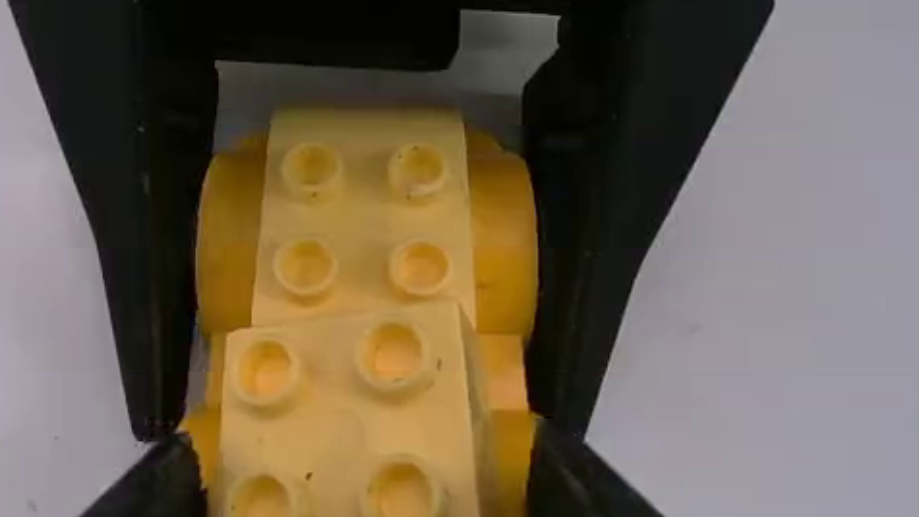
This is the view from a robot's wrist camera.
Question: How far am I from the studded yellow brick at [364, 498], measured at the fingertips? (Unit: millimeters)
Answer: 13 millimeters

